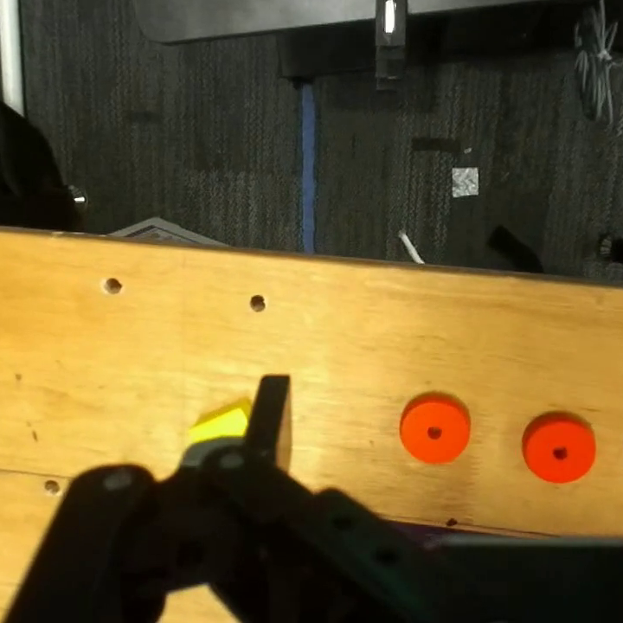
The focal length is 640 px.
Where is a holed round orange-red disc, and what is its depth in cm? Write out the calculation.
Location: (435, 416)
Opposite edges: (400, 428), (469, 428)
Size in the image = 469 - 400 = 69 px
Actual size ≈ 3.6 cm
Depth = focal length · actual size / size in the image = 640 · 3.6 / 69 = 33.4 cm
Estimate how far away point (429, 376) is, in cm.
33.5
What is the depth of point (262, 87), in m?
1.136
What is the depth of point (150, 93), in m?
1.157
